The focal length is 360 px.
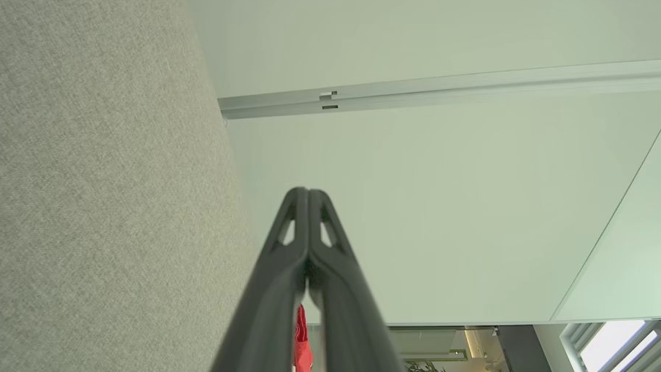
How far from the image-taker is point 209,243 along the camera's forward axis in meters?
0.332

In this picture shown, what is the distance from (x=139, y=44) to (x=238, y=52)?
1.492 feet

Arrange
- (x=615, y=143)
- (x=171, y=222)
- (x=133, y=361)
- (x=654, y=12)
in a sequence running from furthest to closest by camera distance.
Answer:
(x=615, y=143)
(x=654, y=12)
(x=171, y=222)
(x=133, y=361)

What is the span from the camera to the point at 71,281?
167 millimetres

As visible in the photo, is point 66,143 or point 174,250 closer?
point 66,143

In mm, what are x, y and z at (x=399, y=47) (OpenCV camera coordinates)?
(126, -258, 665)

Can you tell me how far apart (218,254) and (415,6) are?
531mm

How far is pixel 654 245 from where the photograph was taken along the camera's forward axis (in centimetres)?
106.0

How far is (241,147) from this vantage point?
817 millimetres

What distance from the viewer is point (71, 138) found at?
168 mm

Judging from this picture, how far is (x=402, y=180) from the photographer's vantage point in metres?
0.887

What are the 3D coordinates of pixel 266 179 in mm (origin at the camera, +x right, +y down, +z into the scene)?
(-160, -17, 880)

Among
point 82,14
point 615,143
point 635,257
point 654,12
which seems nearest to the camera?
point 82,14

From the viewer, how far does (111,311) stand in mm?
195

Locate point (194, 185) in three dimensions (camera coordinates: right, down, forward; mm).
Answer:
(-119, -1, 302)

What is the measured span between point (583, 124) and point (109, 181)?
0.903 meters

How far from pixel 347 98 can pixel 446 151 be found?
270 mm

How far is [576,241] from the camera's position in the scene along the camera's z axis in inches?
41.29

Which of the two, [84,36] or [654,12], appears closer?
[84,36]

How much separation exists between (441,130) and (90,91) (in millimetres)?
724

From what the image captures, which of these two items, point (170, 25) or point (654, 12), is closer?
point (170, 25)

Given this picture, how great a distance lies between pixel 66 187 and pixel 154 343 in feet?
0.433

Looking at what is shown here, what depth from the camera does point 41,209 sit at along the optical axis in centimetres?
15.0
